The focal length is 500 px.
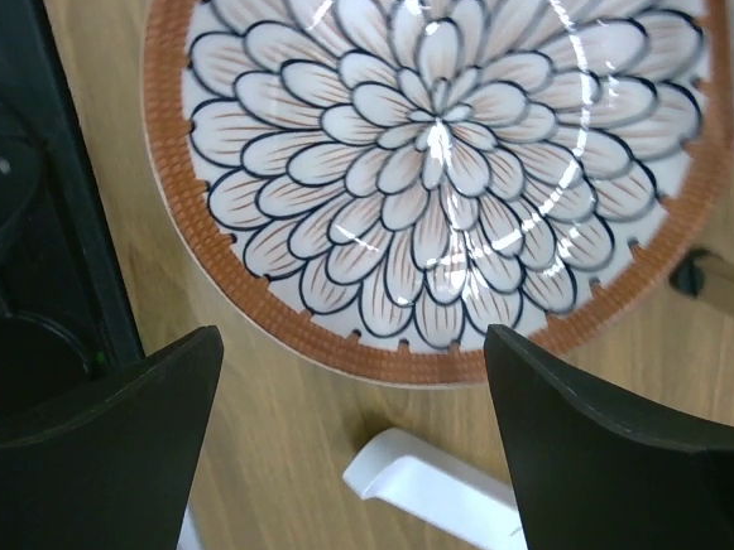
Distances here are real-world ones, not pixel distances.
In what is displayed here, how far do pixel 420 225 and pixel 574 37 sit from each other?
0.297ft

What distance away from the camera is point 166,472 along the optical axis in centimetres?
11.0

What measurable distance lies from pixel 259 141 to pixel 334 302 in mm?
69

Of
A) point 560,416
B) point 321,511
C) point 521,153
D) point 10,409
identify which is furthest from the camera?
point 321,511

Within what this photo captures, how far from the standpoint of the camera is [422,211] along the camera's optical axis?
0.204 m

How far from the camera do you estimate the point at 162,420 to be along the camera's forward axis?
10.9 centimetres

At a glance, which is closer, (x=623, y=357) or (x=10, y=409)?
(x=10, y=409)

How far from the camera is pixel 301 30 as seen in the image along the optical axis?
177mm

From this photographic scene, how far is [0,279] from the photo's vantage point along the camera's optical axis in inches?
8.53

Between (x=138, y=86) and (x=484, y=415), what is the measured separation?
8.53 inches

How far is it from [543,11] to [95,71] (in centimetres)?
17.1

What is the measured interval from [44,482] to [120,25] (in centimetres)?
17.5

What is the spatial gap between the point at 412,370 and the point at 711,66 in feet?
0.506

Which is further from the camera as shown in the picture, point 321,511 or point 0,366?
point 321,511

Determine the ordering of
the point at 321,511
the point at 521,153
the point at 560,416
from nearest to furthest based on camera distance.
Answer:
the point at 560,416, the point at 521,153, the point at 321,511

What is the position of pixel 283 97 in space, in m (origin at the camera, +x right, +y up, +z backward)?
(-0.031, 0.066, -0.185)

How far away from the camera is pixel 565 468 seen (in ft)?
0.288

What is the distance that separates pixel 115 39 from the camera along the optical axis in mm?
186

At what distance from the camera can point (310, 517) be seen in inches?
10.61

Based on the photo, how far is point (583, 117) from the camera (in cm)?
19.1

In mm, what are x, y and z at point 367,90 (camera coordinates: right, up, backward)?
(0, 70, -188)

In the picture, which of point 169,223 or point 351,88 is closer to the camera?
point 351,88

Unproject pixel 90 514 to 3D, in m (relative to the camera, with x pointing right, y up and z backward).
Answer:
(-0.046, -0.039, -0.081)
